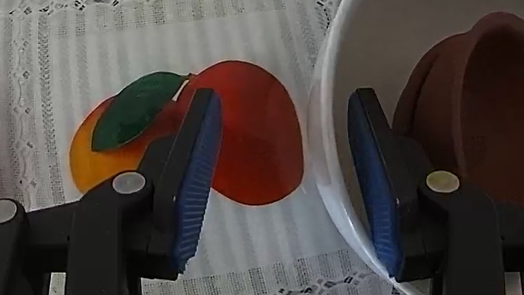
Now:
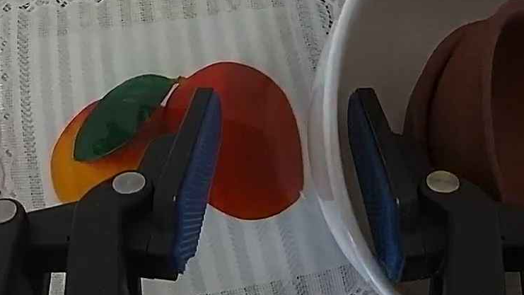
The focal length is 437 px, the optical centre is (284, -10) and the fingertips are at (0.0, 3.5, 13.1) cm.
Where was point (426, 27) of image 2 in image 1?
[415, 27]
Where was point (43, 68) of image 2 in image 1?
[62, 67]
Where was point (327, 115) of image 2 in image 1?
[324, 111]
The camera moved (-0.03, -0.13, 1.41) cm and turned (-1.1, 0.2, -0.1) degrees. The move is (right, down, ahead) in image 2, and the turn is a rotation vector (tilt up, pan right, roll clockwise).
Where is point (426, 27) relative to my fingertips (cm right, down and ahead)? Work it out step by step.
Match in image 1: (415, 27)
Lens distortion: too large to triangulate
Depth ≈ 13.0 cm
Right of the camera ≈ 4.4 cm
Down from the camera ≈ 1.1 cm
From the fingertips = (right, down, depth) − fingertips = (4.4, 1.1, 13.0) − (0.0, 3.5, 13.1) = (4.4, -2.4, -0.1) cm
Between the fingers? no
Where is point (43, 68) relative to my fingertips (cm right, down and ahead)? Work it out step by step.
Match in image 1: (62, 67)
Lens distortion: too large to triangulate
Depth ≈ 13.3 cm
Right of the camera ≈ -8.4 cm
Down from the camera ≈ 2.7 cm
From the fingertips = (right, down, depth) − fingertips = (-8.4, 2.7, 13.3) − (0.0, 3.5, 13.1) = (-8.4, -0.8, 0.2) cm
Between the fingers? no
